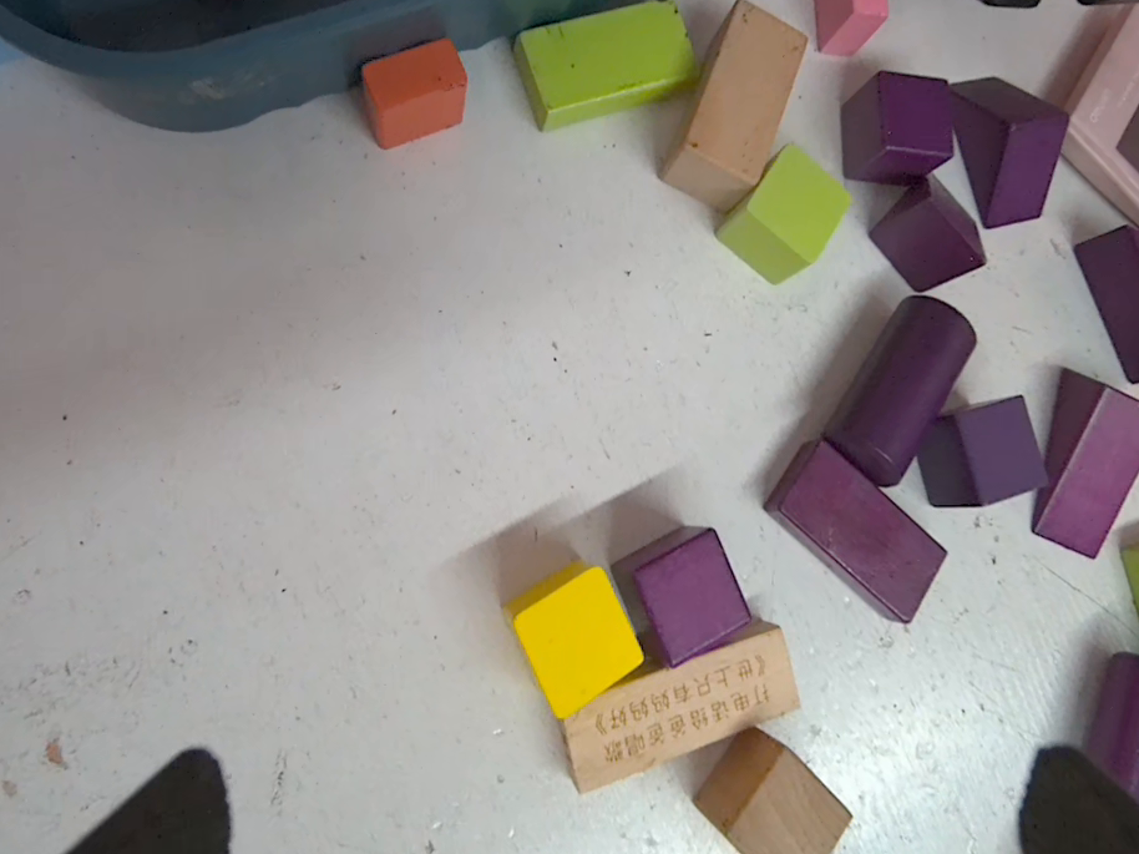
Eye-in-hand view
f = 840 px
Query: Poking the small dark-purple wooden cube @ (982, 461) so it drifts toward the yellow cube @ (575, 633): right or left side, as the camera sees it?
Result: Right.
Query: After rotating the frame by 180°, which direction from the small dark-purple wooden cube @ (982, 461), right or left, would you look to find the yellow cube @ (575, 633)?
Result: Right.
